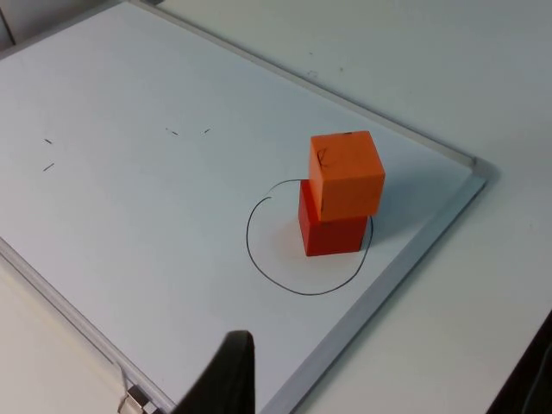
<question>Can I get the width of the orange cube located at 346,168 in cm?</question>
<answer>6.2 centimetres</answer>
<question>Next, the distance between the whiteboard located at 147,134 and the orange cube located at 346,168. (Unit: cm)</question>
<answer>27.4 centimetres</answer>
